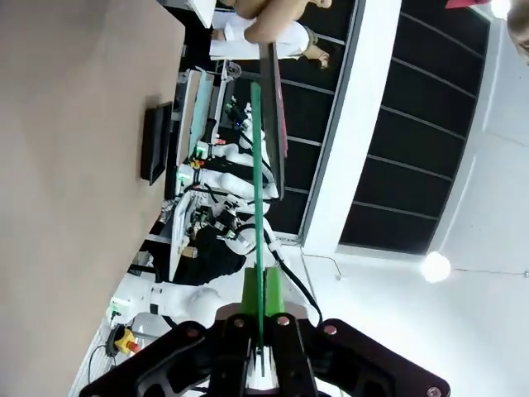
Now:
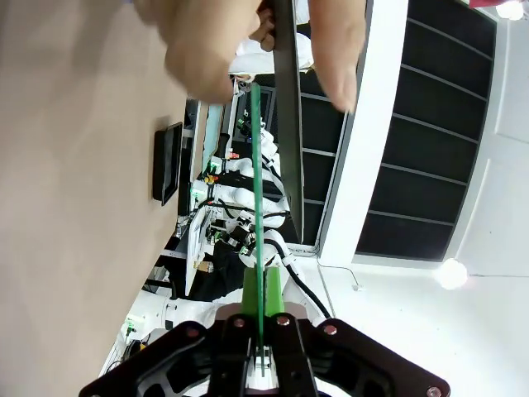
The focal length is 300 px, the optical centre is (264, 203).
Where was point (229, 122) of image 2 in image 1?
[216, 108]
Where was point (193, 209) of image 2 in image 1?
[178, 194]
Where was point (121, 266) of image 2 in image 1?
[107, 245]
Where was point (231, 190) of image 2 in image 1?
[217, 175]
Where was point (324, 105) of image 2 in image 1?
[312, 94]
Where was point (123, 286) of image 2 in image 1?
[109, 266]
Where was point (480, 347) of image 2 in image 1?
[462, 341]
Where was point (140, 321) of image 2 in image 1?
[125, 304]
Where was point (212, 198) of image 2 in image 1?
[198, 183]
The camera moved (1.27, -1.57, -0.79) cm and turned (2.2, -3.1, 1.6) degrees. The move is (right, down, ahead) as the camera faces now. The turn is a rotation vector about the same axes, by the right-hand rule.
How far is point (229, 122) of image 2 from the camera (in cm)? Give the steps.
In image 1: (216, 108)
Lens distortion: small
Corrected for the turn = (216, 108) rotated by (-2.2, 3.1, -1.6) degrees = (231, 122)
Shift in x = 231 - 229 = 2 px, too small to triangulate
Estimated depth ~ 405.5 cm
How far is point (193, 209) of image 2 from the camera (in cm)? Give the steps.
In image 1: (178, 194)
Lens distortion: small
Corrected for the turn = (178, 194) rotated by (-2.2, 3.1, -1.6) degrees = (195, 208)
Shift in x = 195 - 193 = 2 px, too small to triangulate
Estimated depth ~ 197.5 cm
